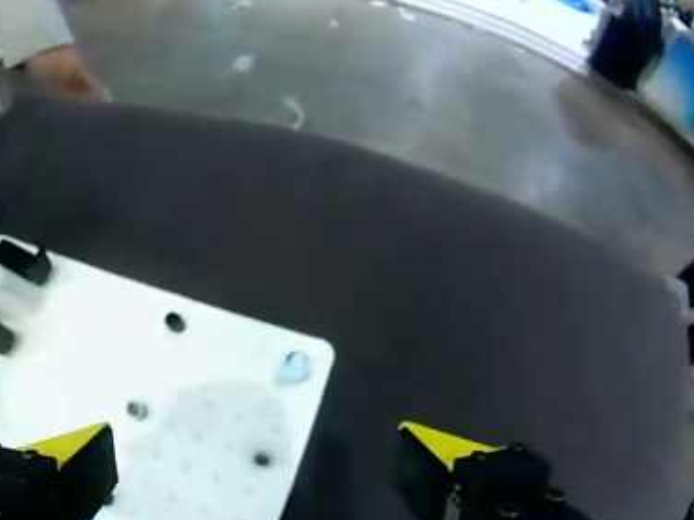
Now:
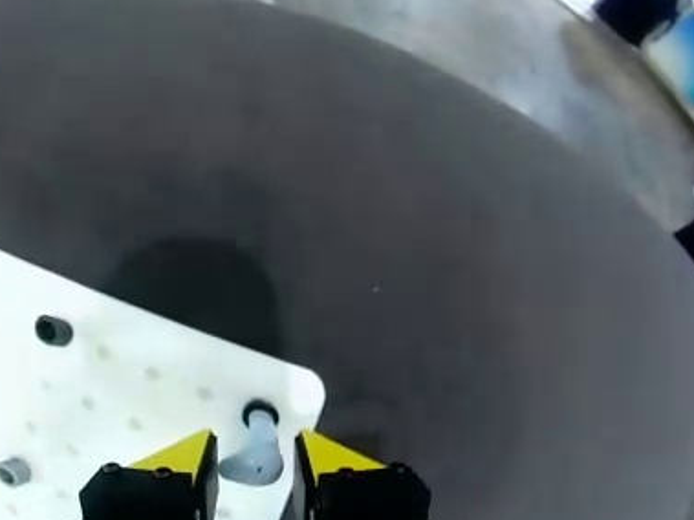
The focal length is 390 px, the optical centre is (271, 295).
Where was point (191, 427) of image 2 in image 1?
[262, 374]
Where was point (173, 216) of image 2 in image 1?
[249, 265]
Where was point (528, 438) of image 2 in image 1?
[481, 391]
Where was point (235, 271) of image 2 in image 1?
[285, 293]
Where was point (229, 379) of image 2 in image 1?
[284, 347]
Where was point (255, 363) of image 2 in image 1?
[298, 338]
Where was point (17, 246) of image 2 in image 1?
[150, 280]
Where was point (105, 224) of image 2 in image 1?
[208, 269]
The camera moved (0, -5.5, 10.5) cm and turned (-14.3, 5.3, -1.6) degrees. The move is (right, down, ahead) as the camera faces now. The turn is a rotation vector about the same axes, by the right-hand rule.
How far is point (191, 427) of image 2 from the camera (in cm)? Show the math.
Match in image 1: (262, 374)
Lens distortion: too large to triangulate
Depth by eye ~ 12.5 cm
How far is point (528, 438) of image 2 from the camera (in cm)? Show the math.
Match in image 1: (481, 391)
Lens distortion: too large to triangulate
Depth by eye ~ 13.7 cm
